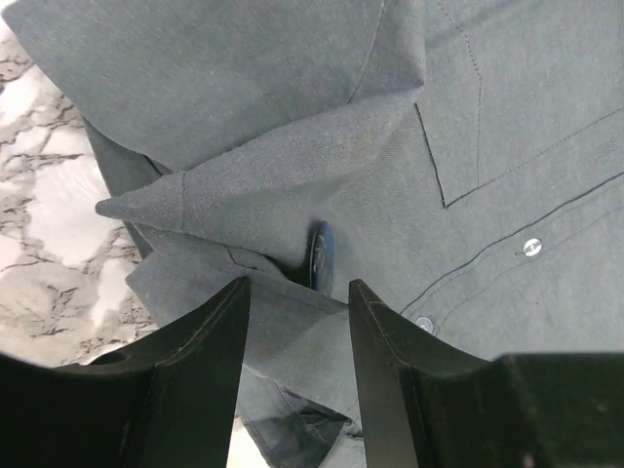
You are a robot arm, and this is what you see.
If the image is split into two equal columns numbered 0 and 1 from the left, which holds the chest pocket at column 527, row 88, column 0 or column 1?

column 1

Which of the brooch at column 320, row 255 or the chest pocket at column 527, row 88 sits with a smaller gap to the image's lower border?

the brooch

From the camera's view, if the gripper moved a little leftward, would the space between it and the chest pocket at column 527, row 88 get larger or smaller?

larger

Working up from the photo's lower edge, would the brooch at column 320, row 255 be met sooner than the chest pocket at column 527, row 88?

yes

